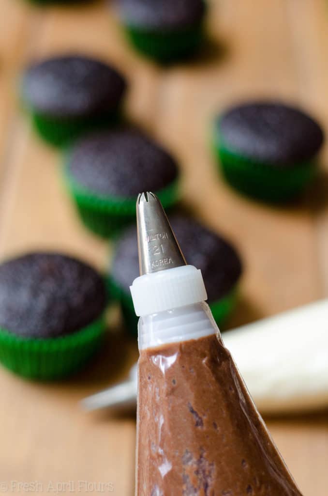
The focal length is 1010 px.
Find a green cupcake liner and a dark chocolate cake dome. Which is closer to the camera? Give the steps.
Green cupcake liner: pixel (132, 319), depth: about 48.7 cm
Dark chocolate cake dome: pixel (121, 164), depth: about 54.6 cm
Depths: 48.7 < 54.6
Closer: green cupcake liner
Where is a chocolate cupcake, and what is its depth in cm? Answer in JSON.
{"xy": [195, 254], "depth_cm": 49.2}
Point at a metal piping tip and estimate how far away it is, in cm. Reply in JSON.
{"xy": [156, 237], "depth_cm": 33.0}
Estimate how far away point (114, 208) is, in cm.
53.4
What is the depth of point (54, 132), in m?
0.61
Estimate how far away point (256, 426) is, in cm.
33.8
